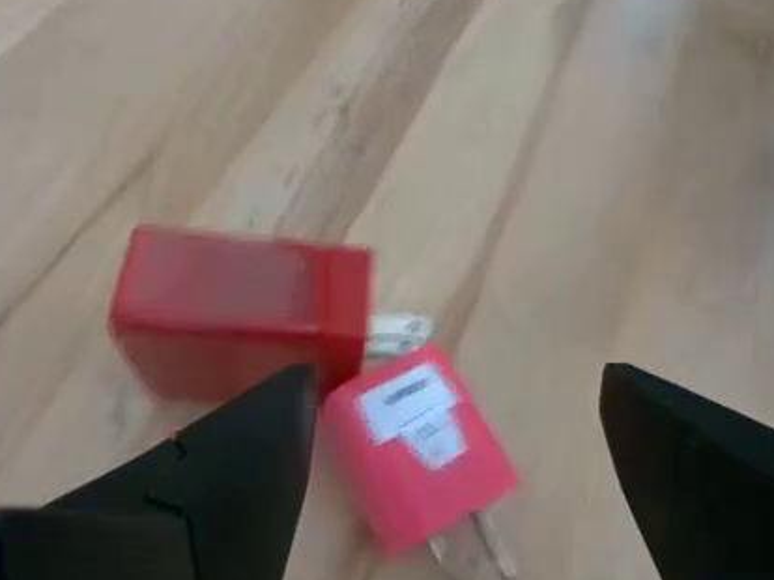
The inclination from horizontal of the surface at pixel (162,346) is 88 deg.
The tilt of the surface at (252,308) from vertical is 87 deg.
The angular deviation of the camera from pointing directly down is 31 deg.
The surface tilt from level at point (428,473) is 4 deg.
